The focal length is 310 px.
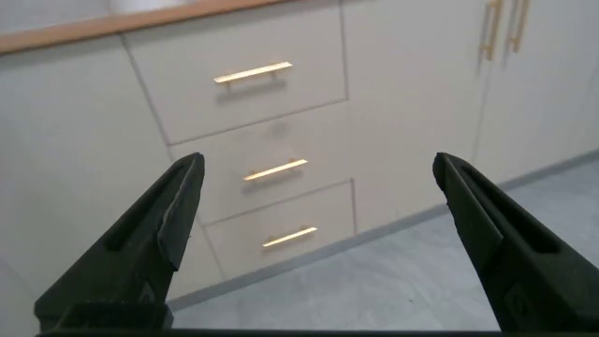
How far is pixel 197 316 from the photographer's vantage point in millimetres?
869

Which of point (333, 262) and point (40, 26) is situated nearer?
point (40, 26)

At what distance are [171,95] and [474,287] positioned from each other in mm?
898

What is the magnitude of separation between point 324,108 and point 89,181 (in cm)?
49.7

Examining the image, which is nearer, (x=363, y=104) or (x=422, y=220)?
(x=363, y=104)

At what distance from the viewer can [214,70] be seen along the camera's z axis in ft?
1.86

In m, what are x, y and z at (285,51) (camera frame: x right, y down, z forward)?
(-0.024, -0.229, 0.594)

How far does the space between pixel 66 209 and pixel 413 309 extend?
2.776ft

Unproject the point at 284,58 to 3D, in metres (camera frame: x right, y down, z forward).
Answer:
(-0.028, -0.216, 0.600)

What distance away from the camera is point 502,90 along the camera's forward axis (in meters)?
0.83

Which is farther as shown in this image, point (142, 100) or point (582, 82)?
point (582, 82)

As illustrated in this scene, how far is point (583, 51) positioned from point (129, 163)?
1183mm

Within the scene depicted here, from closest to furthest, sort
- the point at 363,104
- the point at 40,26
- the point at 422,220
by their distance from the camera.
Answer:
the point at 40,26 < the point at 363,104 < the point at 422,220

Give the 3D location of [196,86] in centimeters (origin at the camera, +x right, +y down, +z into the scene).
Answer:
(-19.0, -15.3, 57.0)

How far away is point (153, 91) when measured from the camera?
54.8 cm

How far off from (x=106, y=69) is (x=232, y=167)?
0.950 feet

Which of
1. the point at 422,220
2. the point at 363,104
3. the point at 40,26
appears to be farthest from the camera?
the point at 422,220

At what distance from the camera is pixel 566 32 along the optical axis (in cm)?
78.7

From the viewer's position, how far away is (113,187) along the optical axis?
61.4 cm

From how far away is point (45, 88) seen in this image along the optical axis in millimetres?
497

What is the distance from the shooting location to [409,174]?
861 millimetres

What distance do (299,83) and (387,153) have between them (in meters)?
0.31

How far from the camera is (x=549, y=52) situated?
0.81m
